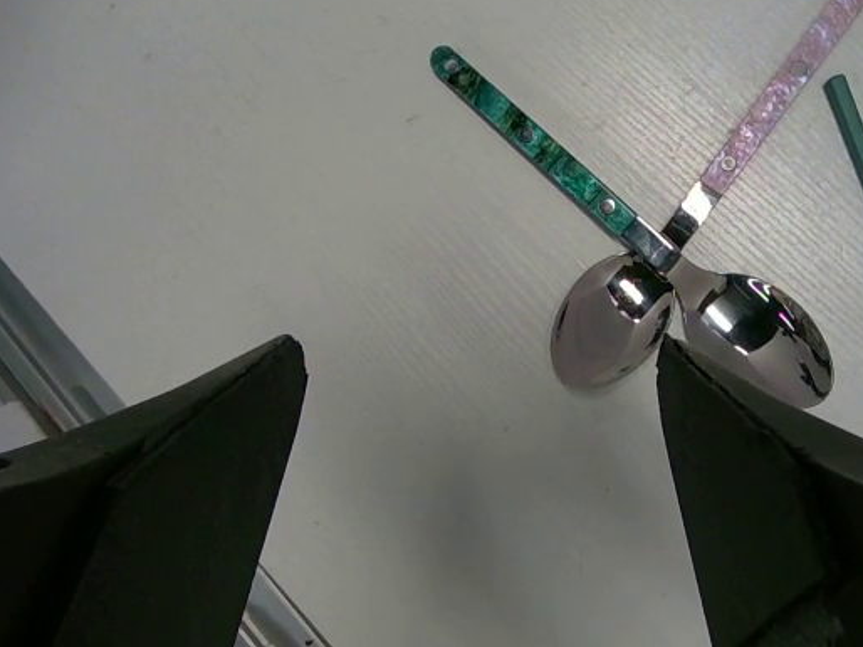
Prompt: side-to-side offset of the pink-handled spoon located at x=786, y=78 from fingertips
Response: right: 11.9 cm

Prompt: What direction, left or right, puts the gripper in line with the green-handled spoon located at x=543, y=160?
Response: right

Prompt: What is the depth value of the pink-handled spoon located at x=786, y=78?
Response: 26.6 cm

